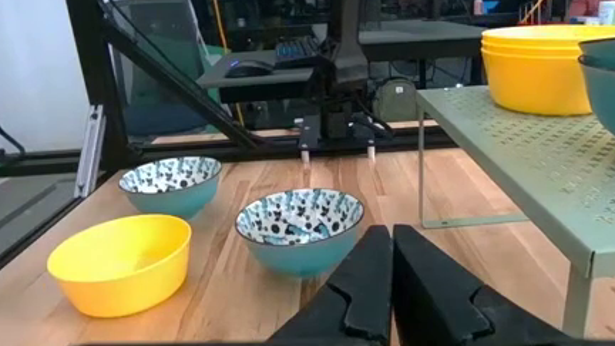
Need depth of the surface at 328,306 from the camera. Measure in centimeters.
The surface at 328,306 sits about 6.6 cm away.
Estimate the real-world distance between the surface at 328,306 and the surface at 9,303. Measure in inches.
It's about 18.8 in.
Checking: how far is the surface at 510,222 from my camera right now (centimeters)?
Its depth is about 49.8 cm.
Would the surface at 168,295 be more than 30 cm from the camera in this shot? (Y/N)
Y
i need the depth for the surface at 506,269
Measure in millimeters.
Its depth is about 416 mm.
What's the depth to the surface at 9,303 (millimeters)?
Approximately 445 mm.
